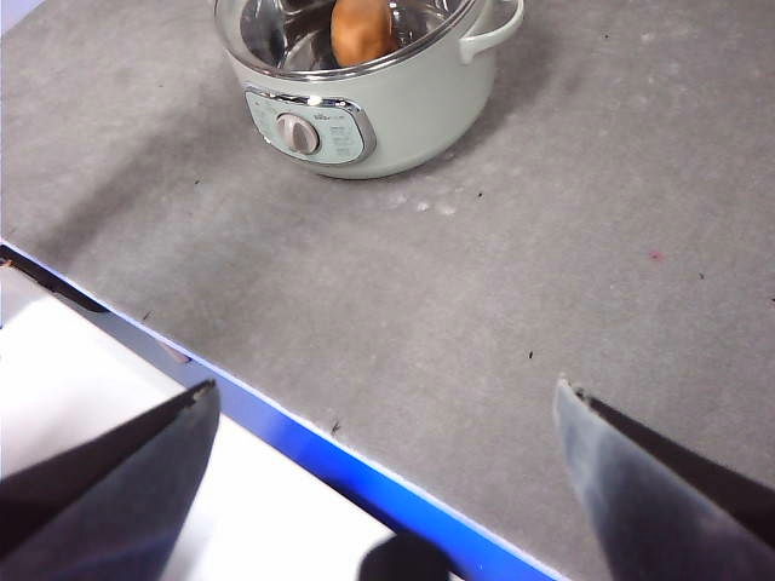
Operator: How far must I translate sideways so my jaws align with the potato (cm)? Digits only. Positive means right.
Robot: -3.1
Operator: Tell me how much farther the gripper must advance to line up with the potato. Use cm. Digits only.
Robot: 43.1
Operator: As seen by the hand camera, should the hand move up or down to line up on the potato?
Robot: up
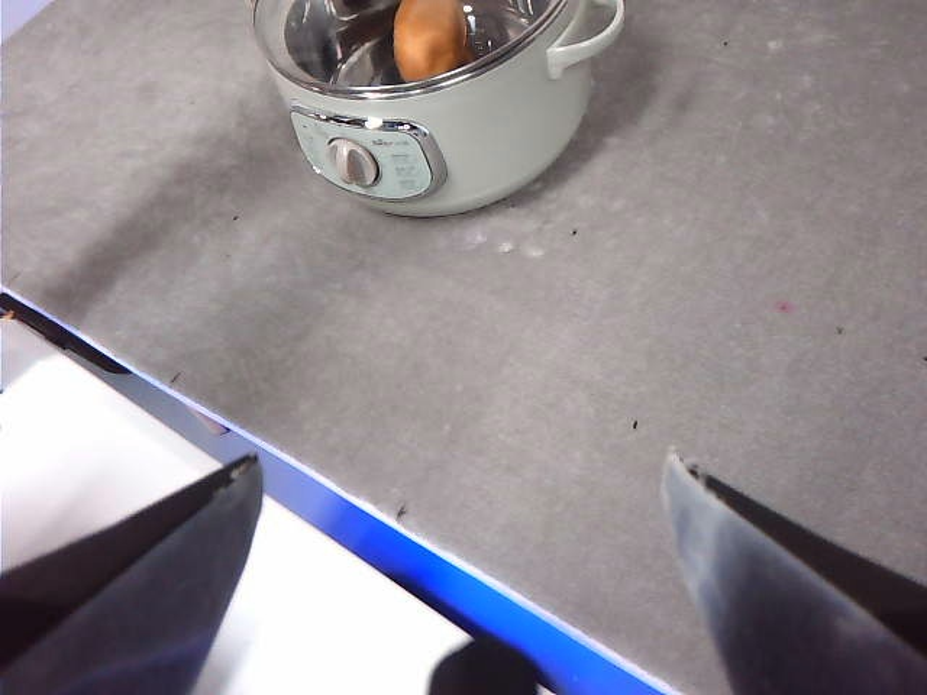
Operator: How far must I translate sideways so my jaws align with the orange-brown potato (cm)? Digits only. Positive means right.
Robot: -3.2
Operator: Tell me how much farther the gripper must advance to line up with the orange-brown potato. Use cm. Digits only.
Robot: 43.1
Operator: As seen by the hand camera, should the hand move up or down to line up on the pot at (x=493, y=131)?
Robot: up
